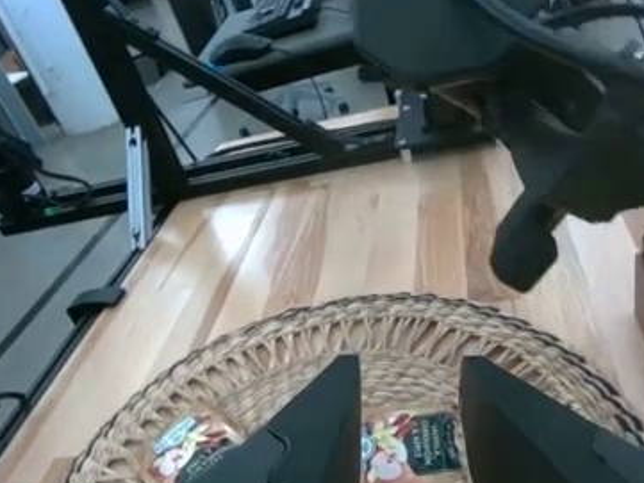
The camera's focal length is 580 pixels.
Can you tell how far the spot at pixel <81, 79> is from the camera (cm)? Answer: 394cm
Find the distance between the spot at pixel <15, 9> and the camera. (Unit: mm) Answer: 3742mm
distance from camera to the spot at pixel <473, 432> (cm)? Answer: 9cm
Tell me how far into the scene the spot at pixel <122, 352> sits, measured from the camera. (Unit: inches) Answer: 21in
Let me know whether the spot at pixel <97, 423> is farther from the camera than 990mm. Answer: No
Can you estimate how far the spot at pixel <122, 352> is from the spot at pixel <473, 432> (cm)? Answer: 48cm
